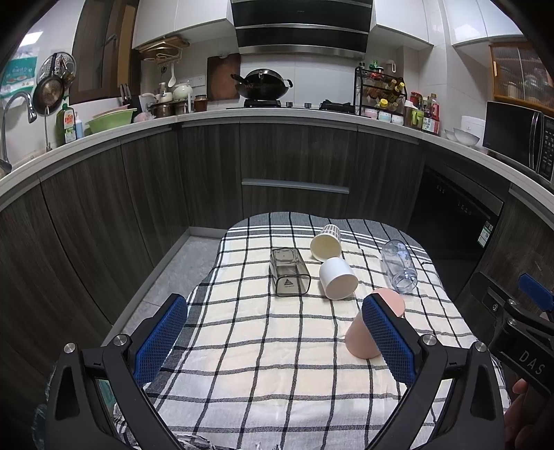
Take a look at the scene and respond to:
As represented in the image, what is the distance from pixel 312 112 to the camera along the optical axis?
86.9 centimetres

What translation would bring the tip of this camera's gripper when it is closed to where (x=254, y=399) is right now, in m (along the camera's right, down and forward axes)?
(-0.028, 0.194, 0.098)

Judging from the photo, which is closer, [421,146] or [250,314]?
[250,314]

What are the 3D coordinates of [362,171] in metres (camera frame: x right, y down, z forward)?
(0.458, -0.335, 1.008)

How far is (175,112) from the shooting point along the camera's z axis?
4.299ft

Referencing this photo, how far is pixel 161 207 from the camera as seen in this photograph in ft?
3.30

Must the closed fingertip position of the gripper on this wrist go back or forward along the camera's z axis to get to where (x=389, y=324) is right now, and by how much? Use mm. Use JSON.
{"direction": "back", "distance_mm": 52}

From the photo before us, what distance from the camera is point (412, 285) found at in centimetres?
37.6

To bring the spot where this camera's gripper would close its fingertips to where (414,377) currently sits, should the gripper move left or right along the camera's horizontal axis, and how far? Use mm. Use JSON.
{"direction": "right", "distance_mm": 51}

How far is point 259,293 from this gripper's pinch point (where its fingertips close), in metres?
0.29

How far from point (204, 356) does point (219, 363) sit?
0.092 ft

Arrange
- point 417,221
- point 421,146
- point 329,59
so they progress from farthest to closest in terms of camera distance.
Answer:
1. point 329,59
2. point 417,221
3. point 421,146

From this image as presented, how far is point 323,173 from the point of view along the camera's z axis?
3.451ft

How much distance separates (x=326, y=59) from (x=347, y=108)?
1.754 feet

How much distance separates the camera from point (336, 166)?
1.02 meters

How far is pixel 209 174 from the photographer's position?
1.14m

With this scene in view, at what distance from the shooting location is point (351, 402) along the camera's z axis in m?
0.22

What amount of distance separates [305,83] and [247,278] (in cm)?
144.9

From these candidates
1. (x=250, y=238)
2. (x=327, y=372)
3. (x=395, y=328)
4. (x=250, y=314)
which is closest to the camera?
(x=395, y=328)

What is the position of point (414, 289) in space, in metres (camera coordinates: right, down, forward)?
(0.328, 0.127, 0.406)

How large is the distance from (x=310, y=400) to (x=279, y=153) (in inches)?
40.63

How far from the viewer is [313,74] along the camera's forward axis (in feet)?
3.86

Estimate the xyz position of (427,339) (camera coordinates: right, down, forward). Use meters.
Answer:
(0.062, 0.042, 0.062)

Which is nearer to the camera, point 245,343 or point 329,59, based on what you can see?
point 245,343

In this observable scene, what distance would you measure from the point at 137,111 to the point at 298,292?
5.045ft

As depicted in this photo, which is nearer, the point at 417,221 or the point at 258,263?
the point at 258,263

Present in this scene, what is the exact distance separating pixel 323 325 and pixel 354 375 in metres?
0.11
